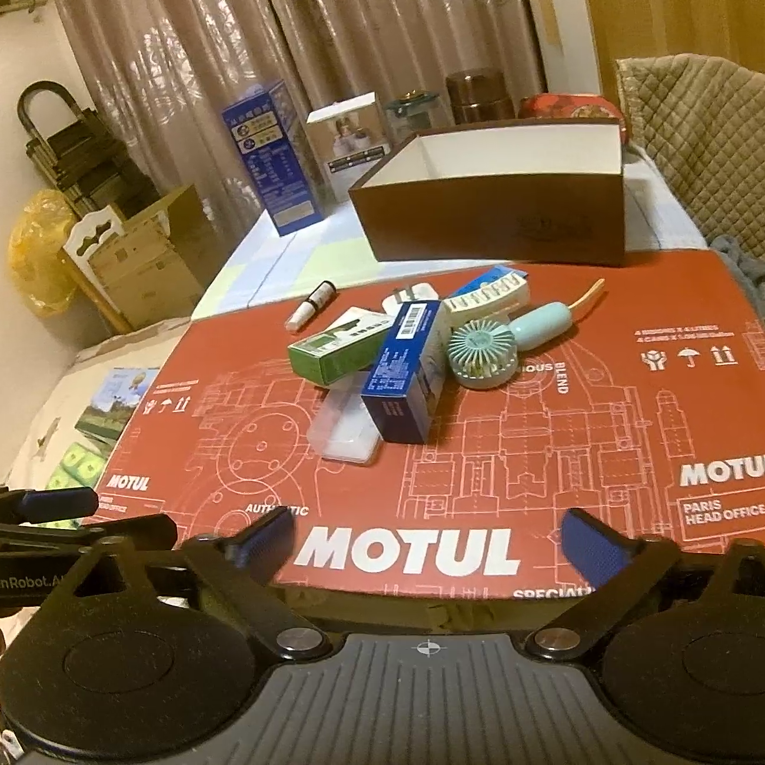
What does the blue box seen at (401,394) measure lengthwise?
131mm
How far back from the lens is the brown box seen at (512,189)?
435mm
Depth reading at the green box seen at (348,346)?
395mm
How far does the green box seen at (348,346) sit from the blue box seen at (401,394)?
96mm
